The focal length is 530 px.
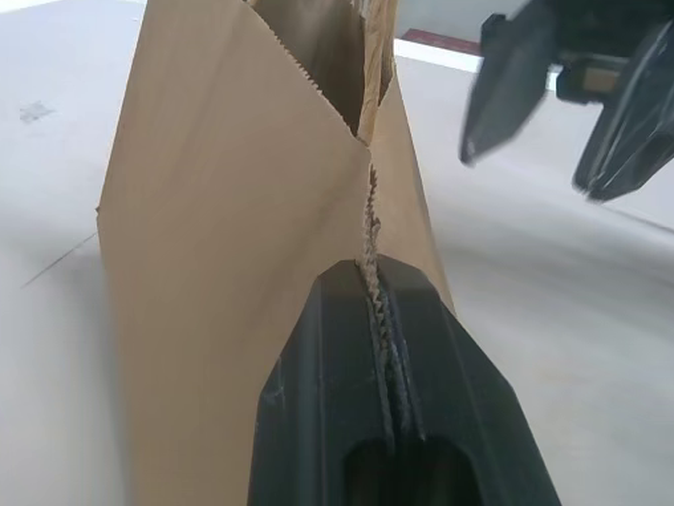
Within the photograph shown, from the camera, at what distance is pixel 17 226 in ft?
0.922

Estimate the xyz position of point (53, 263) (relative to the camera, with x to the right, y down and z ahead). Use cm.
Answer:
(-14.4, 0.5, 26.0)

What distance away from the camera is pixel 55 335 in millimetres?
222

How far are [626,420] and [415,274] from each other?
19.8 centimetres

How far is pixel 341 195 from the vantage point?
95 millimetres

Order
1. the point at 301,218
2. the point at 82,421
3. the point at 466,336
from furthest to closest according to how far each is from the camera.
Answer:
the point at 82,421
the point at 301,218
the point at 466,336

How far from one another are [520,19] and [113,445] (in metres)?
0.194

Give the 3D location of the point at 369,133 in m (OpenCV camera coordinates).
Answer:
(0.006, -0.022, 0.098)

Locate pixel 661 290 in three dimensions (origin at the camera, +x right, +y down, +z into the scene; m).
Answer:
(0.189, 0.022, 0.310)

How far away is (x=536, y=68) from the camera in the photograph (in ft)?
0.482

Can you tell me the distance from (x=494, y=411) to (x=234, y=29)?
0.116 metres

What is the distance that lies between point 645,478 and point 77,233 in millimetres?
290

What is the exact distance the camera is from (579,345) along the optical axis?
26.1cm

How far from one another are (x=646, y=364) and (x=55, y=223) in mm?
317

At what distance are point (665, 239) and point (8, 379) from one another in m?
0.388

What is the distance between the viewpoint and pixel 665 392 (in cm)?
24.3

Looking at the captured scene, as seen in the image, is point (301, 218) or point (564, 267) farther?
point (564, 267)

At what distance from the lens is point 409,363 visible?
0.211 feet

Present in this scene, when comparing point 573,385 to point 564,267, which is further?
point 564,267

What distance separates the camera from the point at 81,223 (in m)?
0.289

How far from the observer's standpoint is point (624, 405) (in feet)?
0.765

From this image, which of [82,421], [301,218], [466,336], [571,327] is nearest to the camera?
[466,336]
